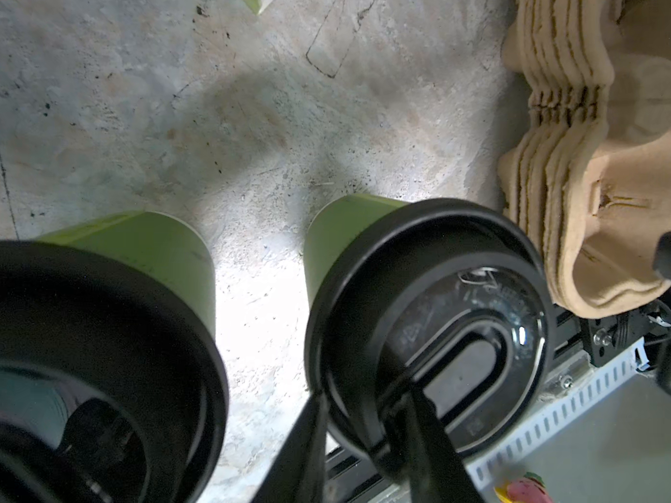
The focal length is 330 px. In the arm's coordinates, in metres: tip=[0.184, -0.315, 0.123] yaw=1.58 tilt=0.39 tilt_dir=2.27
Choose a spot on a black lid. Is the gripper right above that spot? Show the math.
Black lid: at (429, 324)
Going straight down, the gripper lands at: (360, 409)
Offset right in the image ≈ 0.018 m
Offset up in the image ≈ 0.024 m
Image right, in the arm's axes = (cos(yaw), sin(yaw)) = (cos(1.58), sin(1.58)) = (-0.009, 1.000)
Image up, in the arm's axes = (-sin(yaw), cos(yaw)) = (-1.000, -0.009)
Move = offset right × image right + offset up × image up = 0.018 × (-0.009, 1.000) + 0.024 × (-1.000, -0.009) = (-0.024, 0.018) m
New position = tip + move = (0.184, -0.315) + (-0.024, 0.018) = (0.160, -0.297) m
Length of the move = √((-0.024)² + 0.018²) = 0.030 m
Lined up (within 0.02 m)? 0.030 ≥ 0.02, so no
